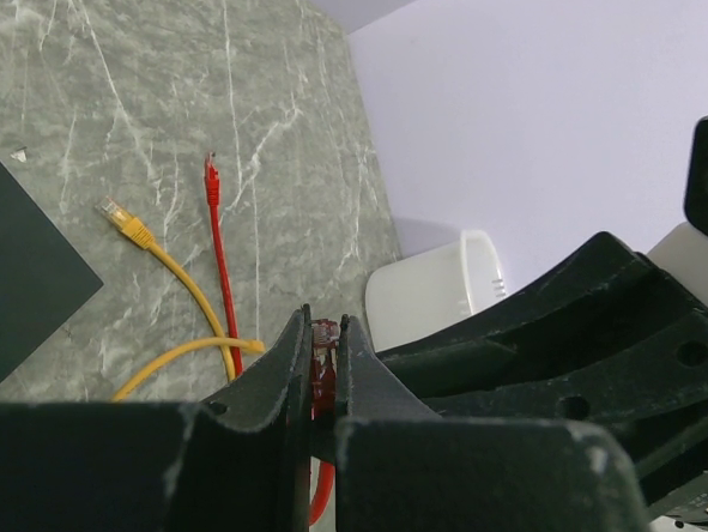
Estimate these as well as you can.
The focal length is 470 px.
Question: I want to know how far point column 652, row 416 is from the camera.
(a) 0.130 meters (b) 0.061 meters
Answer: a

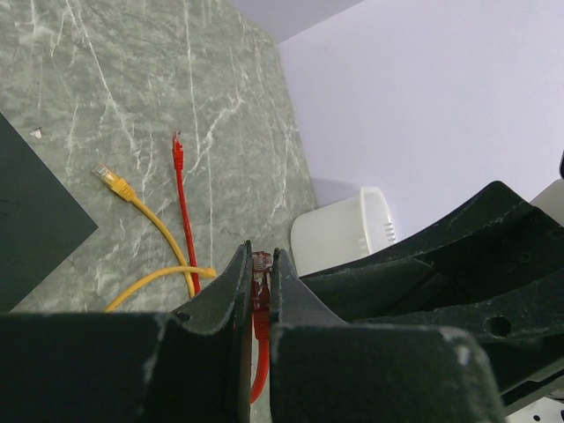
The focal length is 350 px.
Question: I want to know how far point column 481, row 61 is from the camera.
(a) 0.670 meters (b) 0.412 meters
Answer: a

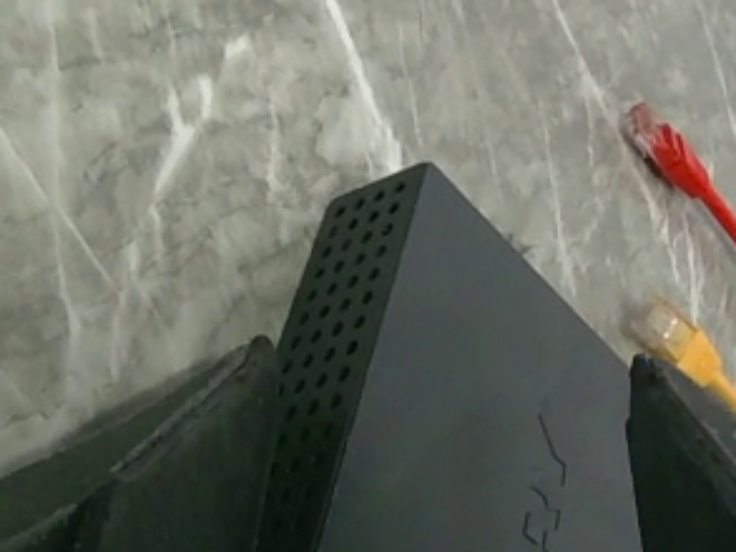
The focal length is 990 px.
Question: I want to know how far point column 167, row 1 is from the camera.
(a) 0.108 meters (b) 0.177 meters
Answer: b

